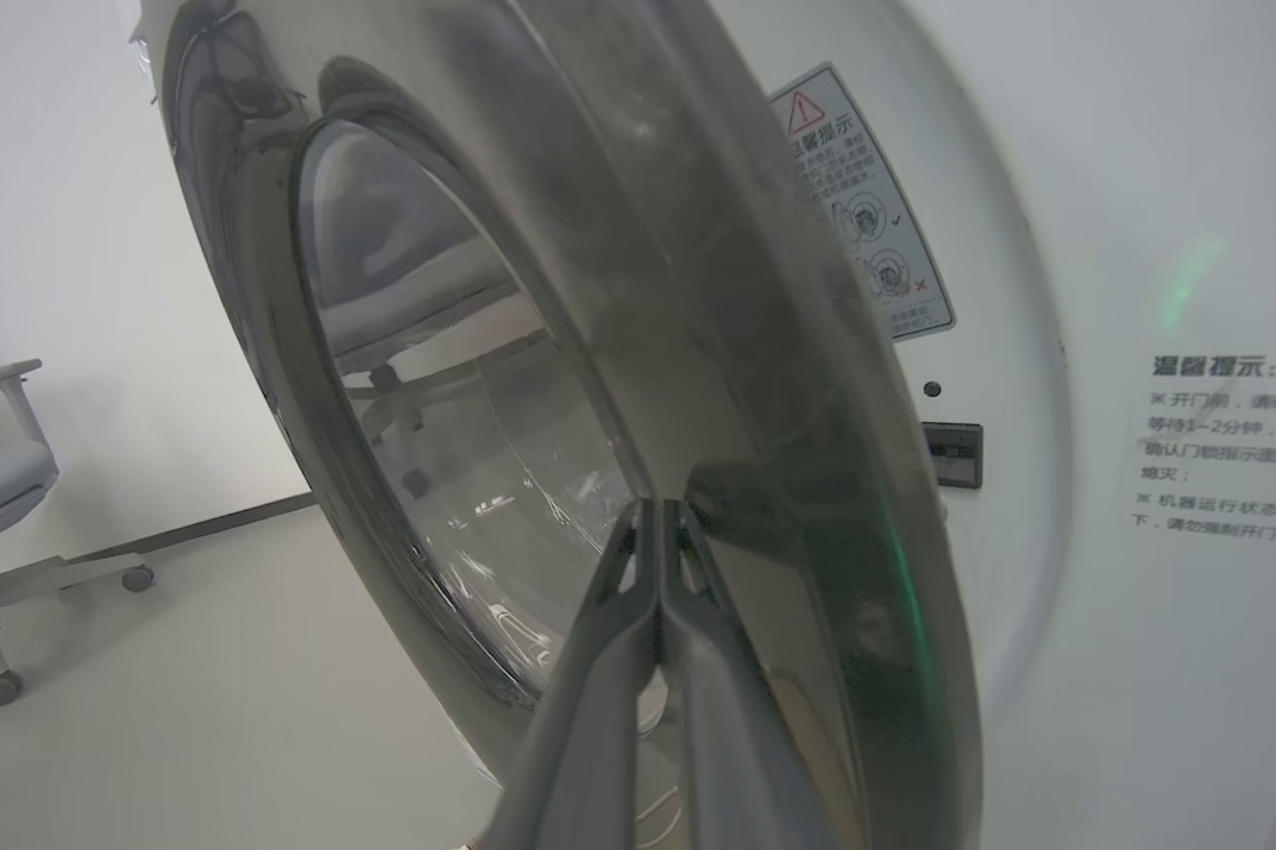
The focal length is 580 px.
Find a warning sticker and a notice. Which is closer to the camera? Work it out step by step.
Warning sticker: at (861, 207), depth ≈ 17.0 cm
Notice: at (1214, 366), depth ≈ 12.7 cm
Depths: 12.7 < 17.0
Closer: notice
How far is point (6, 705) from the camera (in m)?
1.08
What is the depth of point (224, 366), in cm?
145.4
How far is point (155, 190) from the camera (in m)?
1.26
